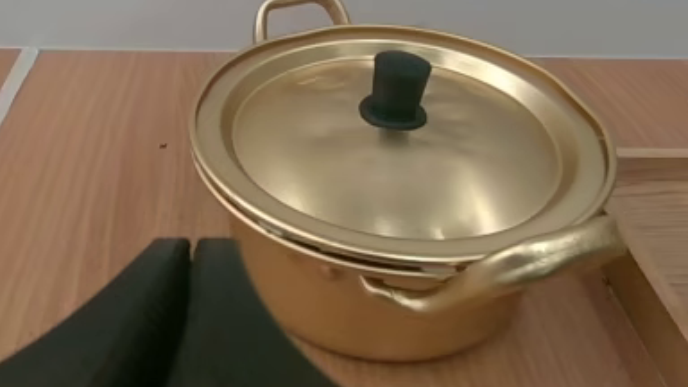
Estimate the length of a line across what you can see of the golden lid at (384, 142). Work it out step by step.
Physical span: about 16.5 cm
Edge pixels: (193, 111), (612, 181)
Apparent span = sqrt((612 - 193)^2 + (181 - 111)^2) = 425 px
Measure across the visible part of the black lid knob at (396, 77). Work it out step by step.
Physical span: about 3.1 cm
Edge pixels: (391, 127), (400, 50)
Apparent span = sqrt((400 - 391)^2 + (127 - 50)^2) = 78 px
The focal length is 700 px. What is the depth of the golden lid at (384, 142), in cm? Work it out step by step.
Depth = focal length * physical span / apparent span = 700 * 16.5 / 425 = 27.2 cm
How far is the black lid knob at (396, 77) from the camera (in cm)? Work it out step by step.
Depth = focal length * physical span / apparent span = 700 * 3.1 / 78 = 27.8 cm
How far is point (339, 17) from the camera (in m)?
0.371
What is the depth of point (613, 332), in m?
0.288
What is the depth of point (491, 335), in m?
0.280
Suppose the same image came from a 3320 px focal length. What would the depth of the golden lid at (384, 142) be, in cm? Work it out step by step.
Depth = focal length * physical span / apparent span = 3320 * 16.5 / 425 = 128.9 cm
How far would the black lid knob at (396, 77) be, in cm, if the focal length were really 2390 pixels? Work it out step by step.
Depth = focal length * physical span / apparent span = 2390 * 3.1 / 78 = 95.0 cm
